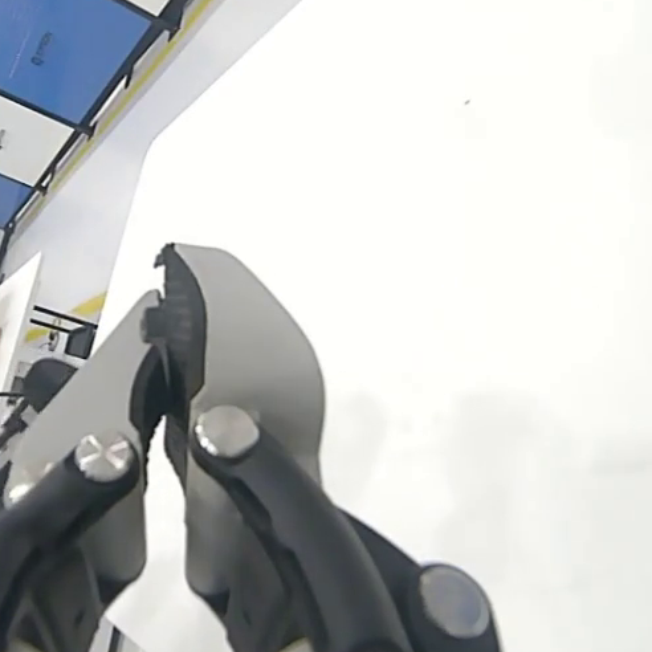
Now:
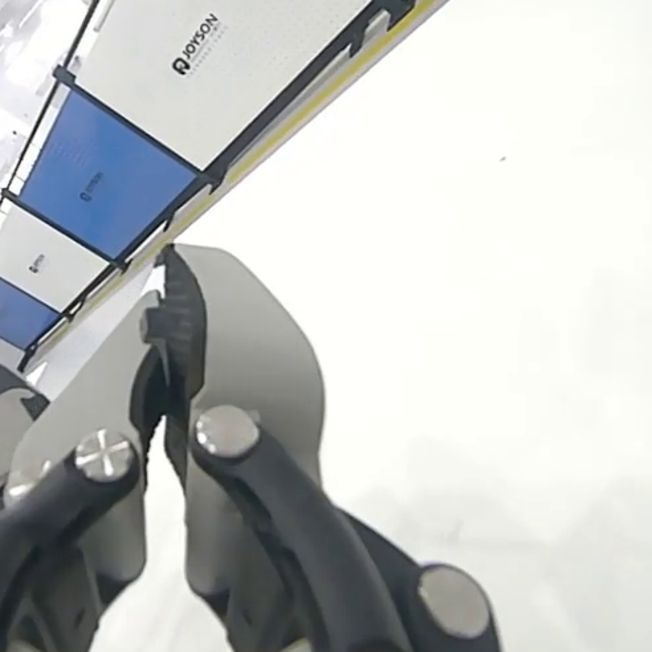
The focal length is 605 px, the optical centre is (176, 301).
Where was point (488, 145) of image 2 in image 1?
[464, 93]
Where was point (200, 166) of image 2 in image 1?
[154, 11]
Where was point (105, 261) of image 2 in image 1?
[69, 128]
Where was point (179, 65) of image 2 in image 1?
out of view
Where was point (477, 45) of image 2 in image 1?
out of view
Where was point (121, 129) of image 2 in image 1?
out of view
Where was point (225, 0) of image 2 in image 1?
out of view
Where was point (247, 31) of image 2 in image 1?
out of view
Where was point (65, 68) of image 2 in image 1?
out of view
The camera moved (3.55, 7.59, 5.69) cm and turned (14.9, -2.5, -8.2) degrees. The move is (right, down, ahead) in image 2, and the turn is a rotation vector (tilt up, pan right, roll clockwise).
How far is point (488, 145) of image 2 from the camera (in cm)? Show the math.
Match in image 1: (464, 93)
Lens distortion: small
Corrected for the turn = (464, 93) rotated by (-14.9, 2.5, 8.2) degrees = (499, 298)
Disparity in y = 298 - 145 = 153 px
Pixels from centre = 298 - 301 = -3 px
Depth = (focal length * move down - pixels from centre * move ahead) / disparity = (605 * 7.59 - (-3) * 5.69) / 153 = (4591.95 - (-17.07)) / 153 = 4609.02 / 153 = 30.1 cm
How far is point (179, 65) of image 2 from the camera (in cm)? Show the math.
Match in image 1: out of view, so can't triangulate
Estimated depth ~ 276.7 cm
